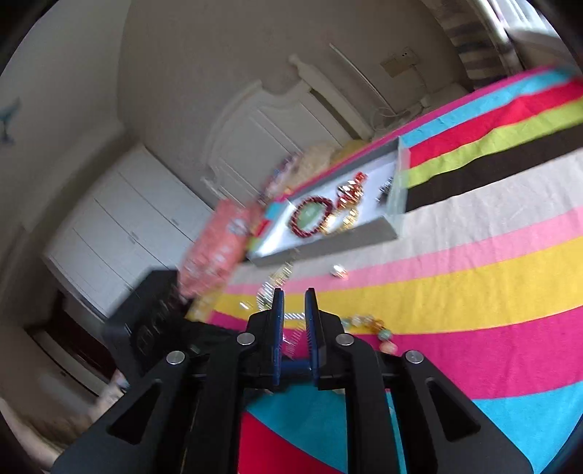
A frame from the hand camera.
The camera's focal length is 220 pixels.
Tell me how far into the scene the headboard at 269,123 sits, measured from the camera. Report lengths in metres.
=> 1.226
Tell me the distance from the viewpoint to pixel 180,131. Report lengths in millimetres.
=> 1655
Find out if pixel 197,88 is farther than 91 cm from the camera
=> Yes.
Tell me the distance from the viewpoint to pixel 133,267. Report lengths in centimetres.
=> 182.5
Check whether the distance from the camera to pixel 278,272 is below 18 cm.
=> No.
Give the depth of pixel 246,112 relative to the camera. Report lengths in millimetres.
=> 1212
